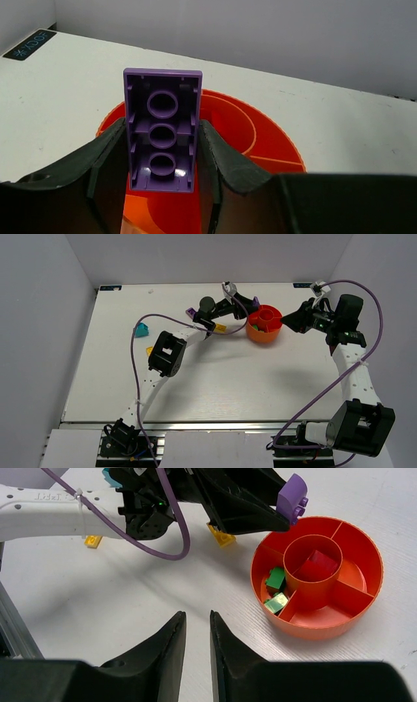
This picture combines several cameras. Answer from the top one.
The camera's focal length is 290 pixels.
fingertips to the orange bowl at pixel (268, 142) = 129 mm.
side shift to align with the purple brick at pixel (164, 104) = Right: 1 mm.
viewer distance to the purple brick at pixel (164, 104) = 127 mm.
